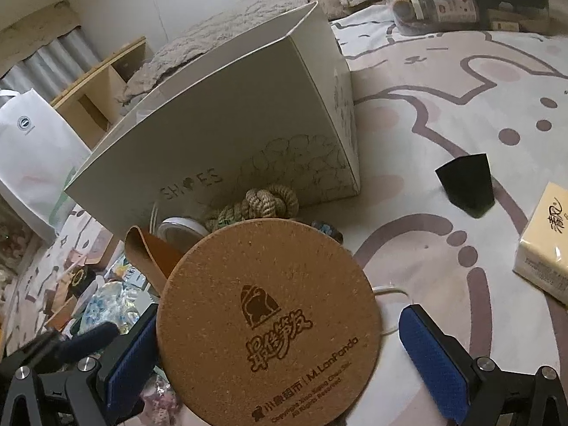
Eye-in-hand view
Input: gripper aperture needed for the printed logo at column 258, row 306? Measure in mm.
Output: 12 mm
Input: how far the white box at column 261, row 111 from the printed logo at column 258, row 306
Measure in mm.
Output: 104 mm
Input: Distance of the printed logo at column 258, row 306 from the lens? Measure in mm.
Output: 99 mm
